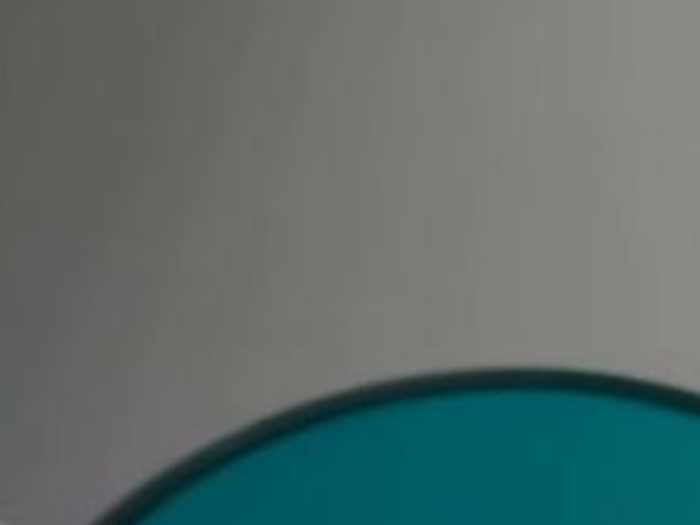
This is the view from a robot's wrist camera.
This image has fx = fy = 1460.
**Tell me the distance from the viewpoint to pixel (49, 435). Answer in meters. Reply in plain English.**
It's roughly 0.377 m from the lens.

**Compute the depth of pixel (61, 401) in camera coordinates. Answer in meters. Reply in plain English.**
Pixel (61, 401) sits about 0.379 m away.

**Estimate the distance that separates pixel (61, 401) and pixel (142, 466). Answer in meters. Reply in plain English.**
Somewhere around 0.027 m.

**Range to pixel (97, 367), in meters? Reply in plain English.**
Its depth is about 0.379 m.

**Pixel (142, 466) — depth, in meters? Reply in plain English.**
Looks like 0.373 m.

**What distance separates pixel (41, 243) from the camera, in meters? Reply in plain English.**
Close to 0.385 m.

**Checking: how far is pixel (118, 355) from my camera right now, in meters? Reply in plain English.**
Somewhere near 0.378 m.

